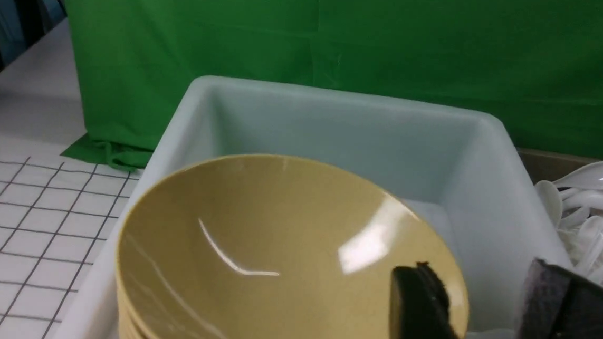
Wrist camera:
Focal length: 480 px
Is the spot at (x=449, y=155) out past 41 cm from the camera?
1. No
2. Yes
2.
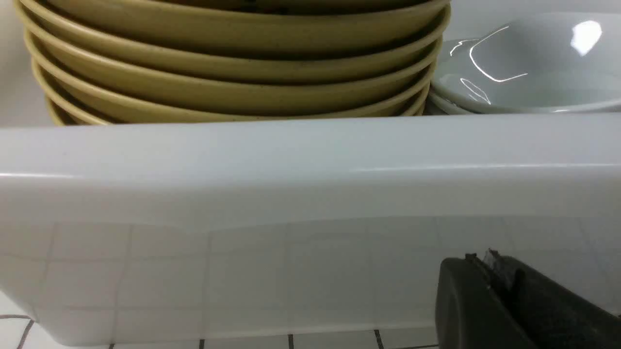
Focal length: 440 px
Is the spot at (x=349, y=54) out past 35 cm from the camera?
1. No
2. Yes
1.
